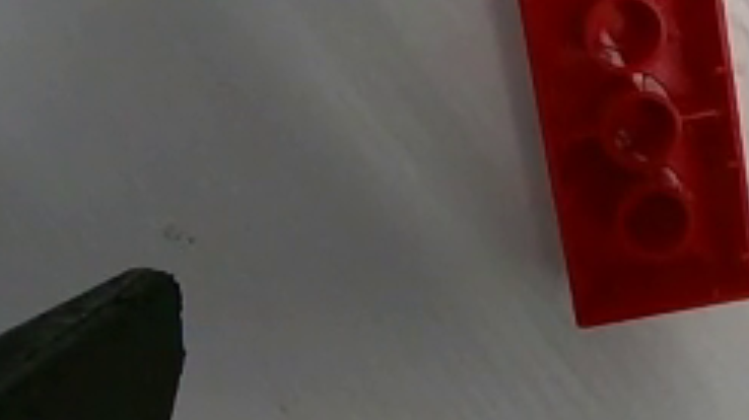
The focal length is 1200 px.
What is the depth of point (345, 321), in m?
0.226
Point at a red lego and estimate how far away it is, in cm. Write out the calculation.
Pixel: (619, 4)
Edge pixels: (542, 139), (734, 106)
Size in pixels = √((734 - 542)² + (139 - 106)²) = 195 px
True size ≈ 3.2 cm
Distance = focal length · true size / size in pixels = 1200 · 3.2 / 195 = 19.7 cm
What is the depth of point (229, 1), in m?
0.209
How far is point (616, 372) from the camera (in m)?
0.230
